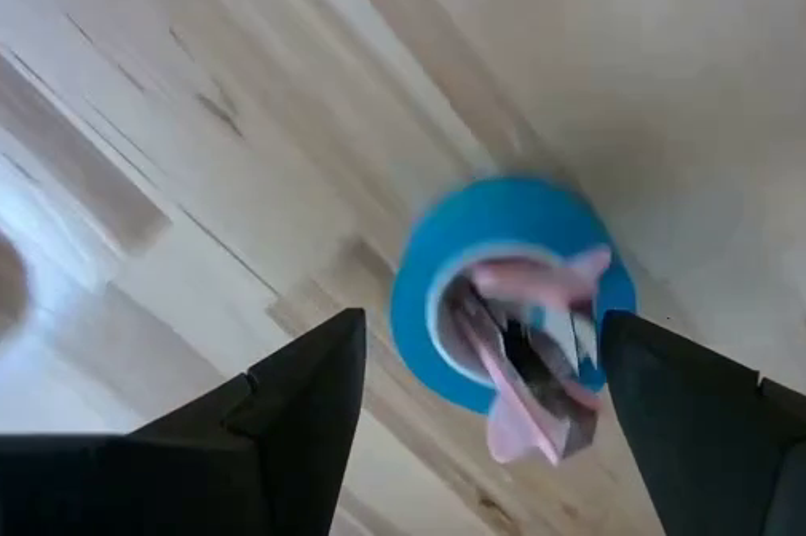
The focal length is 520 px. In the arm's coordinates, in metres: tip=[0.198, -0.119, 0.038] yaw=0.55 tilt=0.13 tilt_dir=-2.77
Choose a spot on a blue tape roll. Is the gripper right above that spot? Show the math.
Blue tape roll: at (509, 211)
Going straight down, the gripper lands at: (492, 303)
Error right in the image ≈ 0.003 m
Error up in the image ≈ 0.020 m
Image right, in the arm's axes = (cos(yaw), sin(yaw)) = (cos(0.55), sin(0.55)) = (0.853, 0.523)
Image up, in the arm's axes = (-sin(yaw), cos(yaw)) = (-0.523, 0.853)
Move = error right × image right + error up × image up = 0.003 × (0.853, 0.523) + 0.020 × (-0.523, 0.853) = (-0.008, 0.019) m
New position = tip + move = (0.198, -0.119) + (-0.008, 0.019) = (0.190, -0.100) m
Length of the move = √((-0.008)² + 0.019²) = 0.021 m
Lined up (within 0.02 m)? 0.021 ≥ 0.02, so no
